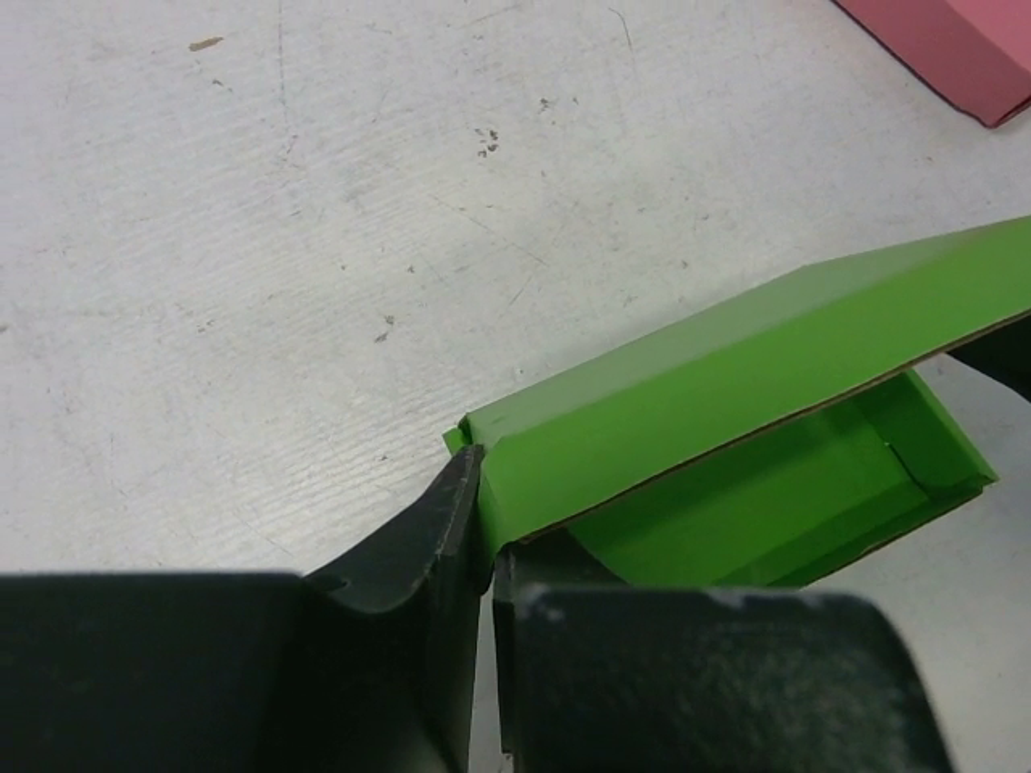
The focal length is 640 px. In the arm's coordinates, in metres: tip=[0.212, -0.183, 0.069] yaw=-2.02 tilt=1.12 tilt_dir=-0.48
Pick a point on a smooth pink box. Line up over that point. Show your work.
Smooth pink box: pixel (968, 47)
Where the gripper would land: (490, 466)
Error right in the image ≈ 0.169 m
Error up in the image ≈ 0.156 m
Image right, in the arm's axes = (cos(yaw), sin(yaw)) = (cos(-2.02), sin(-2.02)) = (-0.434, -0.901)
Image up, in the arm's axes = (-sin(yaw), cos(yaw)) = (0.901, -0.434)
Move = error right * image right + error up * image up = 0.169 * (-0.434, -0.901) + 0.156 * (0.901, -0.434) = (0.067, -0.220) m
Goal = tip + move = (0.212, -0.183) + (0.067, -0.220) = (0.279, -0.403) m
Distance to move = sqrt(0.067^2 + (-0.220)^2) = 0.230 m
Lined up already (within 0.02 m)? 0.230 >= 0.02, so no
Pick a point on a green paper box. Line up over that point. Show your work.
Green paper box: pixel (674, 446)
Where the gripper would land: (490, 466)
Error right in the image ≈ 0.029 m
Error up in the image ≈ -0.002 m
Image right, in the arm's axes = (cos(yaw), sin(yaw)) = (cos(-2.02), sin(-2.02)) = (-0.434, -0.901)
Image up, in the arm's axes = (-sin(yaw), cos(yaw)) = (0.901, -0.434)
Move = error right * image right + error up * image up = 0.029 * (-0.434, -0.901) + (-0.002) * (0.901, -0.434) = (-0.014, -0.025) m
Goal = tip + move = (0.212, -0.183) + (-0.014, -0.025) = (0.198, -0.208) m
Distance to move = sqrt((-0.014)^2 + (-0.025)^2) = 0.029 m
Lined up already (within 0.02 m)? 0.029 >= 0.02, so no
